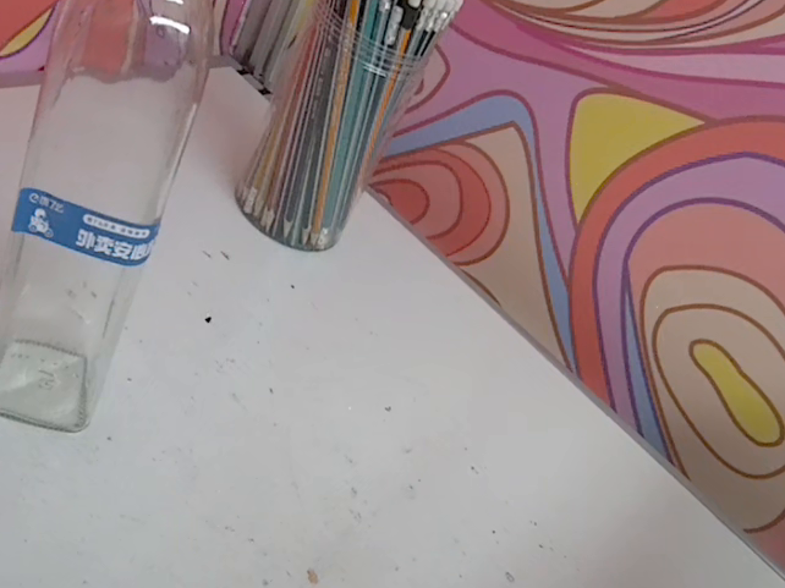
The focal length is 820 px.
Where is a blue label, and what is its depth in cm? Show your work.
Location: (48, 216)
Opposite edges: (16, 208), (150, 248)
Size in the image = √((150 - 16)² + (248 - 208)²) = 140 px
Physical size ≈ 5.2 cm
Depth = focal length · physical size / size in the image = 820 · 5.2 / 140 = 30.5 cm
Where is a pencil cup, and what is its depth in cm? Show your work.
Location: (357, 64)
Opposite edges: (280, 242), (373, 24)
Size in the image = √((373 - 280)² + (242 - 24)²) = 237 px
Physical size ≈ 15.2 cm
Depth = focal length · physical size / size in the image = 820 · 15.2 / 237 = 52.6 cm
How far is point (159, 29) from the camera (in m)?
0.283
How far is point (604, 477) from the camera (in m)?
0.565
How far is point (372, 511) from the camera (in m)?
0.451
